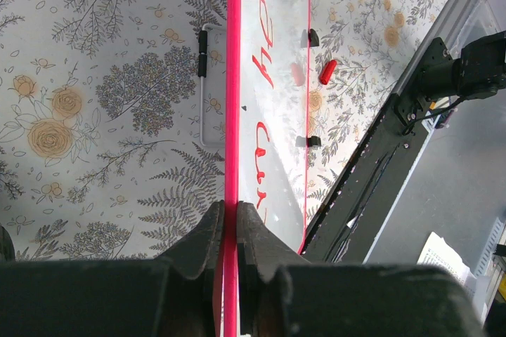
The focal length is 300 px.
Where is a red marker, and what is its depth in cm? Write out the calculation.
Pixel: (325, 76)
Edge pixels: (321, 83), (333, 59)
Size in the image = √((333 − 321)² + (83 − 59)²) = 27 px
Actual size ≈ 4.3 cm
Depth = focal length × actual size / size in the image = 300 × 4.3 / 27 = 47.8 cm
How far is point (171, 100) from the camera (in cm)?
36.2
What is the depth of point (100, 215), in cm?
32.9
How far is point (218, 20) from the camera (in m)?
0.386
